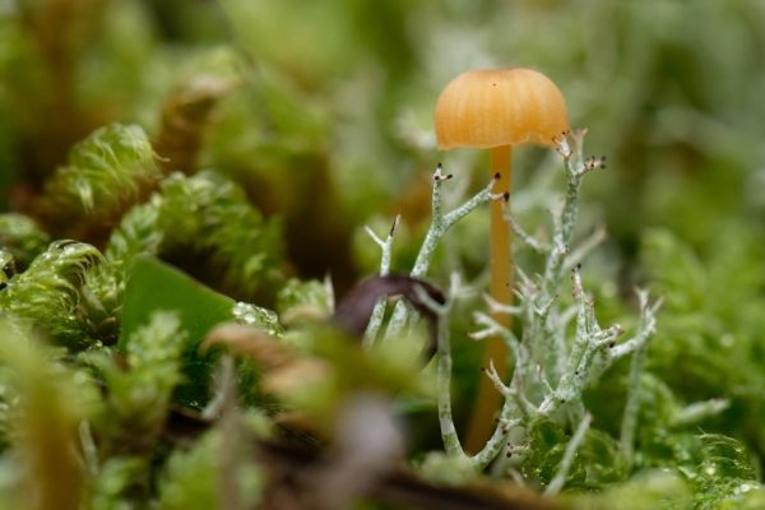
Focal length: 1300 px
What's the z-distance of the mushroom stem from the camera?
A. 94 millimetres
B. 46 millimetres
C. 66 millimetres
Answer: A.
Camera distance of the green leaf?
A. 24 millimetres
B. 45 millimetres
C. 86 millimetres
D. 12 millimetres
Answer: C.
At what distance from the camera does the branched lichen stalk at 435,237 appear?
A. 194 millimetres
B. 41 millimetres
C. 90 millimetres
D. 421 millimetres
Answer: C.
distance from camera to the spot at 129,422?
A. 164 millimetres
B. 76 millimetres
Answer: B.
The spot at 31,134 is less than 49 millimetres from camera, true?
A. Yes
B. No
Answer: B.
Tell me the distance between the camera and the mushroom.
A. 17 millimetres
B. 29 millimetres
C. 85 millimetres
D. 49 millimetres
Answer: C.
